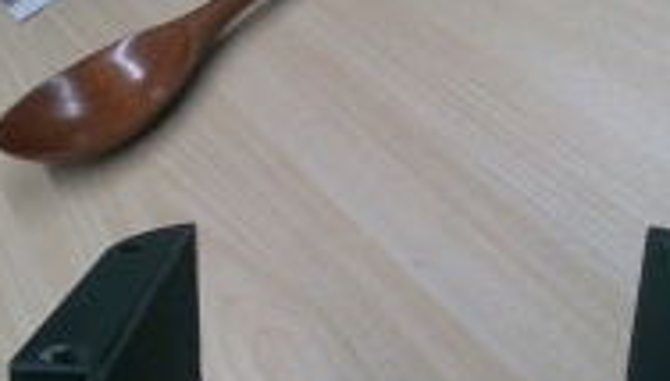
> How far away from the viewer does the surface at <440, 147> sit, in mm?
194 millimeters
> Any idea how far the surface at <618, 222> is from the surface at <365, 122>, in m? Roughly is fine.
0.07 meters
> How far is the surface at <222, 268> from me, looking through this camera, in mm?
195 millimeters
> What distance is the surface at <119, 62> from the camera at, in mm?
241 millimeters
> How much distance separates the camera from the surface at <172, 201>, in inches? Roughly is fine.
8 inches
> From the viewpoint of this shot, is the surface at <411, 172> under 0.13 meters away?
no
